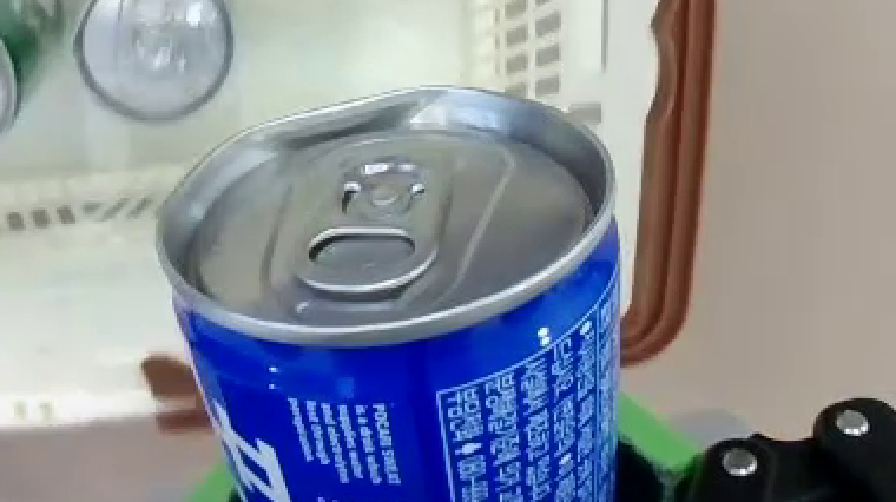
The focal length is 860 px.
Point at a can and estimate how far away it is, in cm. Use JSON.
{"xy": [390, 265], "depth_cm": 9.1}
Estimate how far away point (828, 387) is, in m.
0.54
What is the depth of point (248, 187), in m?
0.11
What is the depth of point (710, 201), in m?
0.47
